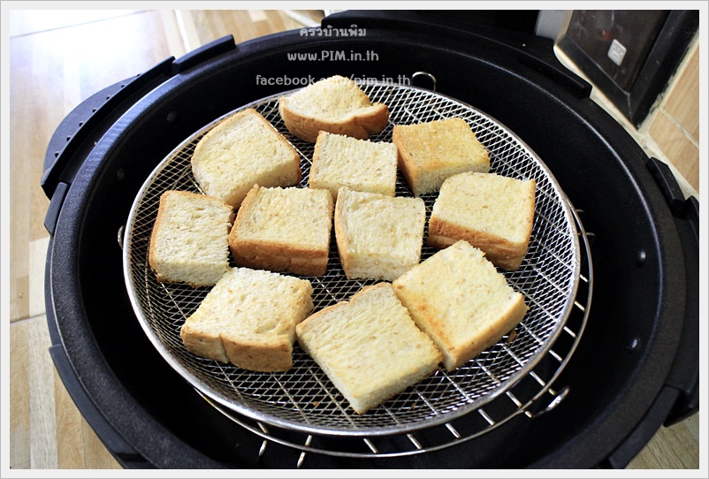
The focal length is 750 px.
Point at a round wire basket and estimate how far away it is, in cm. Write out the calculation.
Location: (307, 380)
Edge pixels: (141, 323), (579, 260)
Apparent size = sqrt((579 - 141)^2 + (323 - 260)^2) = 443 px
Actual size ≈ 24.1 cm
Distance = focal length * actual size / apparent size = 750 * 24.1 / 443 = 40.8 cm
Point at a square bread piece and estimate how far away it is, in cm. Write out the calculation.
Location: (368, 346)
Edge pixels: (302, 322), (431, 371)
Apparent size = sqrt((431 - 302)^2 + (371 - 322)^2) = 138 px
Actual size ≈ 7.2 cm
Distance = focal length * actual size / apparent size = 750 * 7.2 / 138 = 39.1 cm
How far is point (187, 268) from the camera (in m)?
0.419
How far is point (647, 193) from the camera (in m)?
0.422
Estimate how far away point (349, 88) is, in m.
0.492
